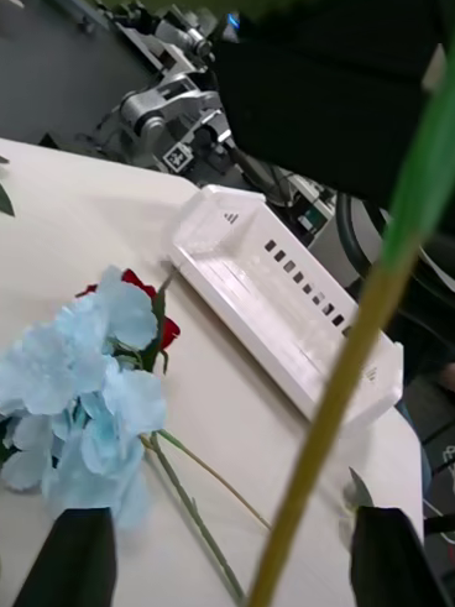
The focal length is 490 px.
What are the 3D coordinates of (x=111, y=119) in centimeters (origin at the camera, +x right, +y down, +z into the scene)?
(-81.8, -130.8, 338.3)

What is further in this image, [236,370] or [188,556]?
[236,370]

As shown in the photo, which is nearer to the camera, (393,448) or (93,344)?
(93,344)

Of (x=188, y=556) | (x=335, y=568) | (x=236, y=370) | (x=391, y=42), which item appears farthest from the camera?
(x=236, y=370)

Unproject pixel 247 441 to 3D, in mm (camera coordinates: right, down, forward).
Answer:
(21, 145, 514)

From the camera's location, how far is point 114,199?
69.6cm

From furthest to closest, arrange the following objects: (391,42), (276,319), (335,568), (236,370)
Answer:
(276,319)
(236,370)
(335,568)
(391,42)

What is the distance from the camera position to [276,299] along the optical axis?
0.845 meters

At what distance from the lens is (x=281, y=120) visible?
0.267 ft

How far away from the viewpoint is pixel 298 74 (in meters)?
0.077

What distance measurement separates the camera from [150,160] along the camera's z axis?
2.213 meters

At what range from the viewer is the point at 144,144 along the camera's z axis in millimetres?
2085

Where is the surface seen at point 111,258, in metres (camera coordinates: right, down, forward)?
(-0.137, -0.053, 0.575)

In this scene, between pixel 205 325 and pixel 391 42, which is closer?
pixel 391 42

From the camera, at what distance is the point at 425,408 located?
4.016 meters

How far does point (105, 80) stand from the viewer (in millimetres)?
4221

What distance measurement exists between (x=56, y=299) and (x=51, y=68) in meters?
3.617

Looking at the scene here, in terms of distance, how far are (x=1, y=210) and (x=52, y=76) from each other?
11.169ft

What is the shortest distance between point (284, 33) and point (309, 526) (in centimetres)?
49.5

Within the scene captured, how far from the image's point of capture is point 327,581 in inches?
17.64

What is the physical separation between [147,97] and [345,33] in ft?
6.985

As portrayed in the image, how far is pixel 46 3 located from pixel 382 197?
5.786 metres

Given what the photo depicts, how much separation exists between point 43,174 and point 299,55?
0.584 meters
